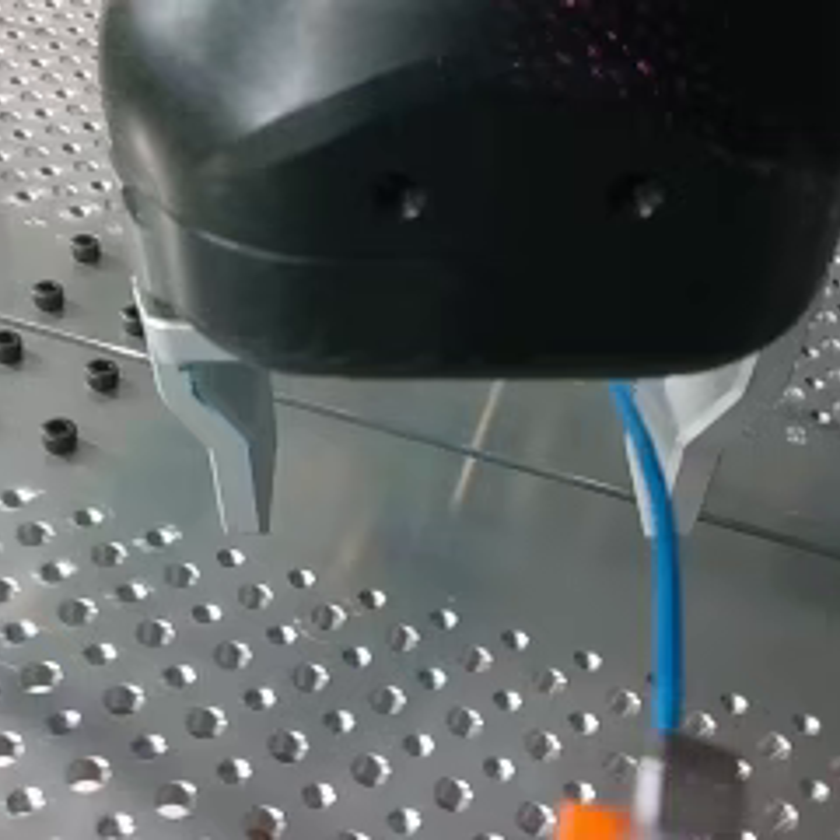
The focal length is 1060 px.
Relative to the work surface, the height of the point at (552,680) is 0.000 m.
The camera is 0.223 m above the work surface.
